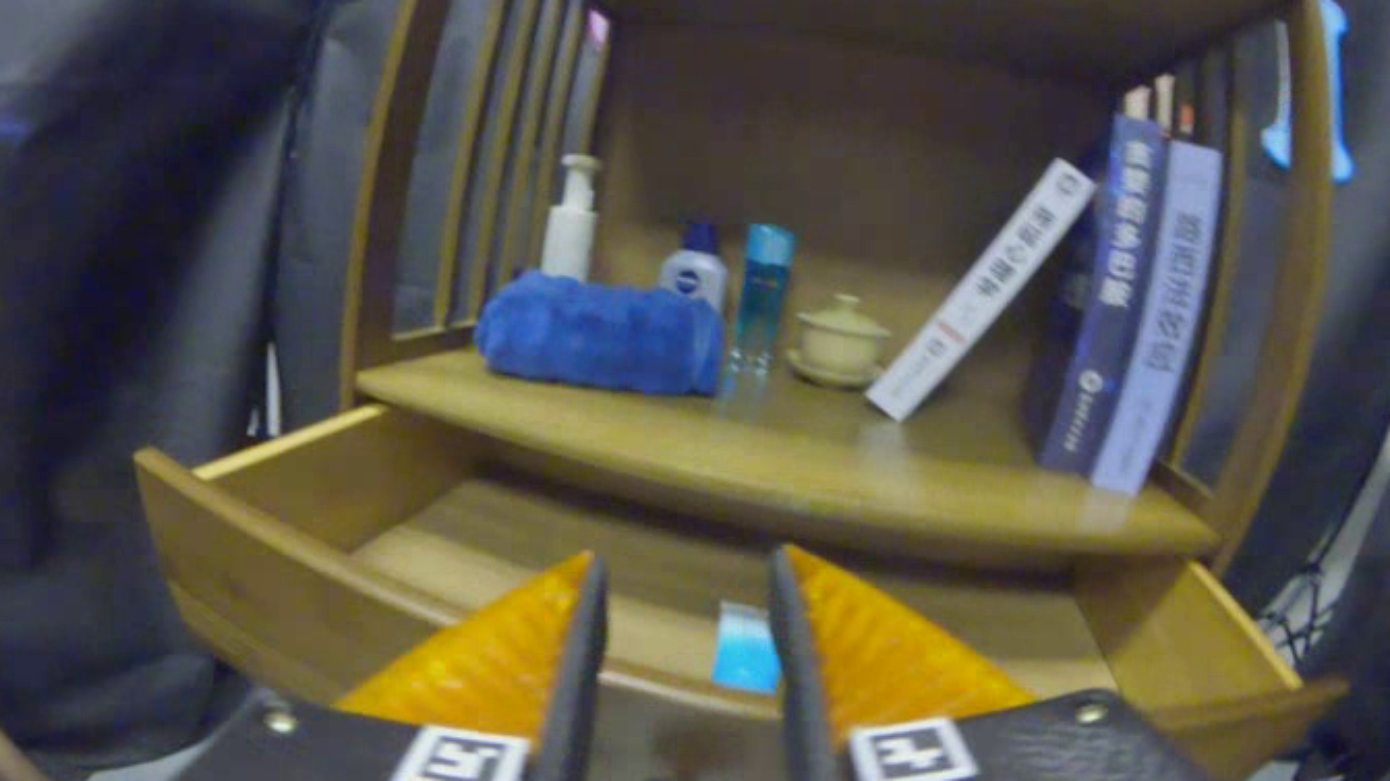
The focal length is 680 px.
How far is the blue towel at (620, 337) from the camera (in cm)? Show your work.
True span ≈ 16.7 cm
Opposite edges: (480, 319), (722, 351)
Apparent span = √((722 − 480)² + (351 − 319)²) = 244 px
Depth = focal length × true span / apparent span = 680 × 16.7 / 244 = 46.5 cm
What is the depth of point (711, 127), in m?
0.662
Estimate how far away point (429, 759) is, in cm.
5.6
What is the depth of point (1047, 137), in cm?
58.7
